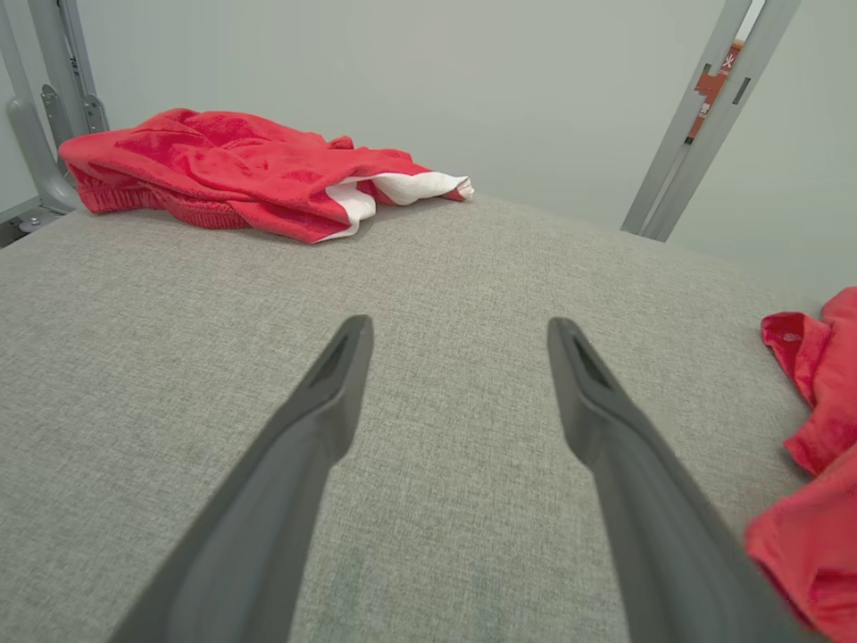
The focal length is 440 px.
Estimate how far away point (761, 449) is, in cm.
22.0
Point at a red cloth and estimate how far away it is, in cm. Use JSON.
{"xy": [226, 168], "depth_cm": 31.9}
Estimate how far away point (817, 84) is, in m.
0.547
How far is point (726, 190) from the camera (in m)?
0.649
